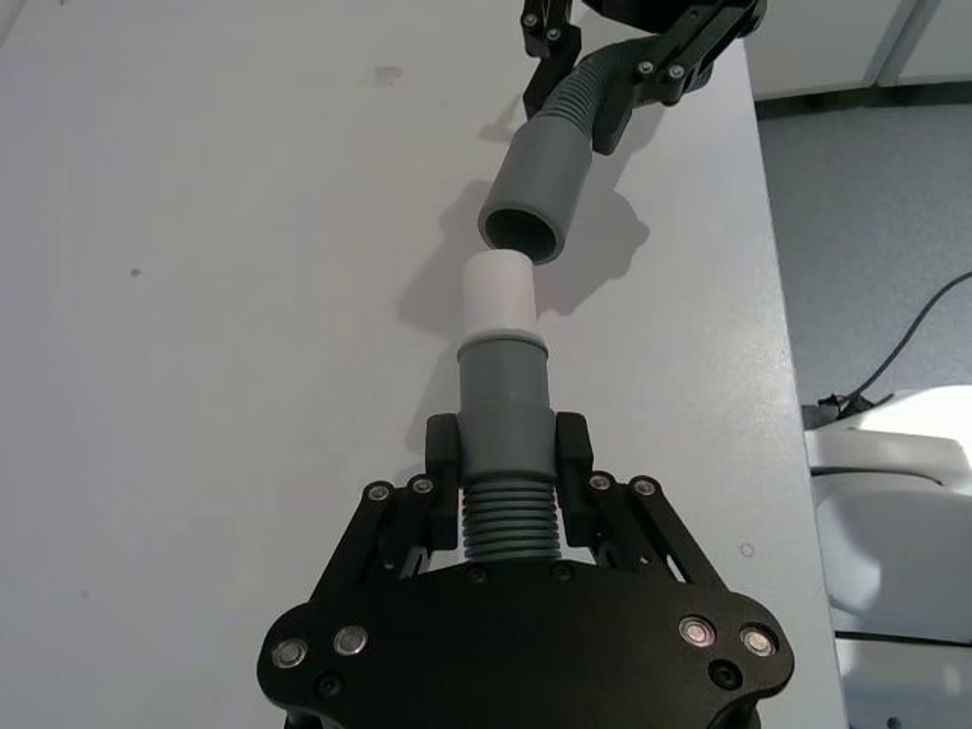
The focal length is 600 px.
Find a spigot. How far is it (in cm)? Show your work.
Position in the image: (497, 296)
Opposite edges: (464, 297), (534, 295)
Apparent size = sqrt((534 - 464)^2 + (297 - 295)^2) = 70 px
Actual size ≈ 1.9 cm
Depth = focal length * actual size / apparent size = 600 * 1.9 / 70 = 16.3 cm
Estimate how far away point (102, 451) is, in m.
0.25
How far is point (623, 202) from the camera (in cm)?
27.9
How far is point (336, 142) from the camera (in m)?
0.35
